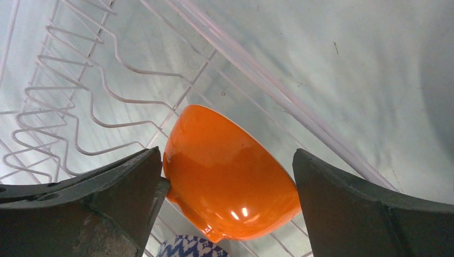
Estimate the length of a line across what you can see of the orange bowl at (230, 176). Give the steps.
Physical size ~ 7.0 cm
Edge pixels: (186, 217), (259, 143)
Size in pixels = sqrt((259 - 186)**2 + (217 - 143)**2) = 104 px
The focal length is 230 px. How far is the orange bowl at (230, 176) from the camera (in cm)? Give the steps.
Depth = focal length * physical size / size in pixels = 230 * 7.0 / 104 = 15.5 cm
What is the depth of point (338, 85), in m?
0.192
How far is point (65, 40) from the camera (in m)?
0.277
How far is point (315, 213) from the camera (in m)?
0.112
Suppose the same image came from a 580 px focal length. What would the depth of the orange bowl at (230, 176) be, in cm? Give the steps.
Depth = focal length * physical size / size in pixels = 580 * 7.0 / 104 = 39.0 cm
